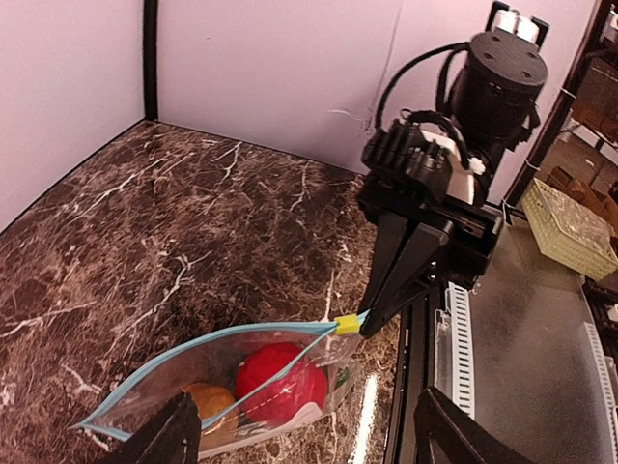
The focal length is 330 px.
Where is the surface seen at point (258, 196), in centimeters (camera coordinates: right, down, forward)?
(-8.1, -7.0, 63.1)

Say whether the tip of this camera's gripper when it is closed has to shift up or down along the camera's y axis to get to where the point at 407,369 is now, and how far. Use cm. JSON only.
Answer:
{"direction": "down", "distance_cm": 13.2}

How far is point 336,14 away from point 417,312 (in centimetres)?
61.0

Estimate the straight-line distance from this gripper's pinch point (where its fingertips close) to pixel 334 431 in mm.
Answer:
305

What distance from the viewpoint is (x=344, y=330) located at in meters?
0.194

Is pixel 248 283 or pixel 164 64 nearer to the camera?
pixel 248 283

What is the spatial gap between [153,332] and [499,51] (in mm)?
464

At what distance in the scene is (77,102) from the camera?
577 mm

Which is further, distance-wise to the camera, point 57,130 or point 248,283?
point 57,130

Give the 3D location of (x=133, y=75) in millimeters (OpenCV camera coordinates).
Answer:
(-441, -416, 732)

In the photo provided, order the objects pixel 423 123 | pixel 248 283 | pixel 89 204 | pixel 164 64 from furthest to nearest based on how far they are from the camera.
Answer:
pixel 164 64
pixel 89 204
pixel 248 283
pixel 423 123

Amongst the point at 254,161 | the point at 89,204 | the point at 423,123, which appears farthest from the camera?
the point at 254,161

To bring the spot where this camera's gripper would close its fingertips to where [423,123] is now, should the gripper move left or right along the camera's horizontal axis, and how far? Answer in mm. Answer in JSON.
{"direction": "right", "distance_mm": 59}

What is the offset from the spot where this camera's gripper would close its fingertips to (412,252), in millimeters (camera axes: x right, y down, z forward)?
(65, -42, 99)

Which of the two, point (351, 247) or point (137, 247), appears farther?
point (351, 247)

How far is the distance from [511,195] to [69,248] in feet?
3.197

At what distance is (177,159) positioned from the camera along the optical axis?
0.678m

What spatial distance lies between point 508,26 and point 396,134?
0.360m

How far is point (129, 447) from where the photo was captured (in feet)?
0.192

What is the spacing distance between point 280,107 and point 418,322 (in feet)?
1.912

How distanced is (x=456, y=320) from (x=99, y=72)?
88.8 centimetres

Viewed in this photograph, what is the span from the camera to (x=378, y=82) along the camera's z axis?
67.4cm

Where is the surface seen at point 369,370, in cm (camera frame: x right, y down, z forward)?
(9.0, 18.0, 40.5)

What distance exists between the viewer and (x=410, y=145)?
13.6cm

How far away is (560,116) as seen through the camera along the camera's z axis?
1.833 feet

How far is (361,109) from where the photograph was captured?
72.6 cm

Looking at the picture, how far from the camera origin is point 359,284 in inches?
20.21
